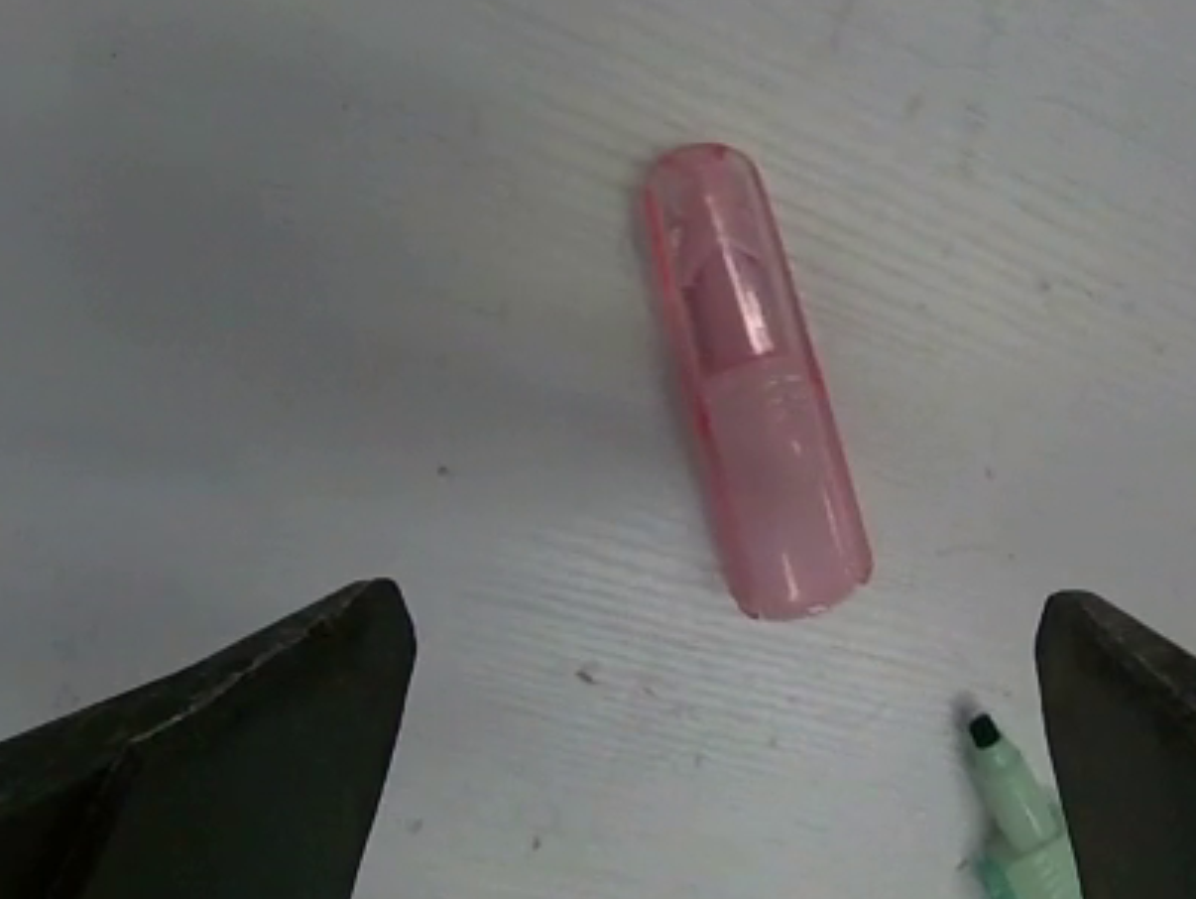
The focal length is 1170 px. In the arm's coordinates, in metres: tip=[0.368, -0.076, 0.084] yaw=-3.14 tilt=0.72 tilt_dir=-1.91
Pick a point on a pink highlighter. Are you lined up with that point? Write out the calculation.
Pink highlighter: at (786, 516)
Spot straight below the gripper: (630, 494)
Gap right in the picture ≈ 0.026 m
Gap up in the picture ≈ -0.002 m
Picture right, in the arm's axes = (cos(yaw), sin(yaw)) = (cos(-3.14), sin(-3.14)) = (-1.000, -0.002)
Picture up, in the arm's axes = (-sin(yaw), cos(yaw)) = (0.002, -1.000)
Move = gap right × picture right + gap up × picture up = 0.026 × (-1.000, -0.002) + (-0.002) × (0.002, -1.000) = (-0.026, 0.002) m
Target = tip + move = (0.368, -0.076) + (-0.026, 0.002) = (0.342, -0.074) m
Distance to move = √((-0.026)² + 0.002²) = 0.026 m
Lined up (within 0.02 m)? 0.026 ≥ 0.02, so no
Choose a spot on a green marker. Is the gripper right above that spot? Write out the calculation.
Green marker: at (1030, 873)
Spot straight below the gripper: (630, 494)
Gap right in the picture ≈ 0.080 m
Gap up in the picture ≈ -0.083 m
Picture right, in the arm's axes = (cos(yaw), sin(yaw)) = (cos(-3.14), sin(-3.14)) = (-1.000, -0.002)
Picture up, in the arm's axes = (-sin(yaw), cos(yaw)) = (0.002, -1.000)
Move = gap right × picture right + gap up × picture up = 0.080 × (-1.000, -0.002) + (-0.083) × (0.002, -1.000) = (-0.080, 0.083) m
Target = tip + move = (0.368, -0.076) + (-0.080, 0.083) = (0.288, 0.007) m
Distance to move = √((-0.080)² + 0.083²) = 0.115 m
Lined up (within 0.02 m)? 0.115 ≥ 0.02, so no
